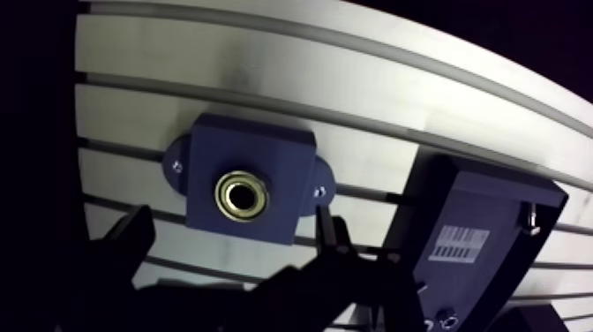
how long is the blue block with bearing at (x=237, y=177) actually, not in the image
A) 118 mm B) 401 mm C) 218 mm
A)

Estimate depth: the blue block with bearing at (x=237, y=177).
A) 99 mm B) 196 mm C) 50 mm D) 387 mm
B)

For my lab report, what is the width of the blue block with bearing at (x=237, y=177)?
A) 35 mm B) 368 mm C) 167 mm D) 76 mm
D)

